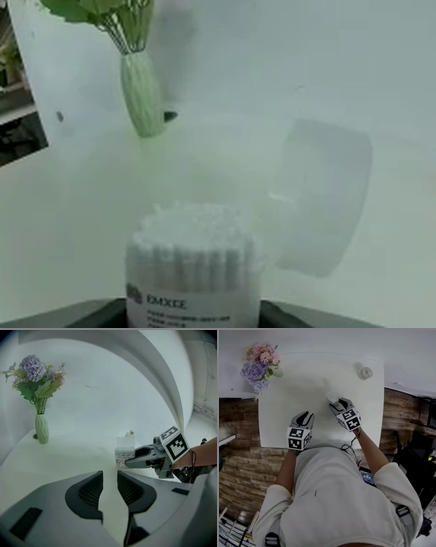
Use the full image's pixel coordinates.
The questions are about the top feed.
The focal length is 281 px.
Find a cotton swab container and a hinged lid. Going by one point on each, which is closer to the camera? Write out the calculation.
Cotton swab container: at (193, 311), depth ~ 7.4 cm
Hinged lid: at (323, 188), depth ~ 24.7 cm
Comparison: 7.4 < 24.7
Closer to the camera: cotton swab container
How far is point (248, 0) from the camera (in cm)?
36.1
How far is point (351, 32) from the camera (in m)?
0.277
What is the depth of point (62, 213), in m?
0.290
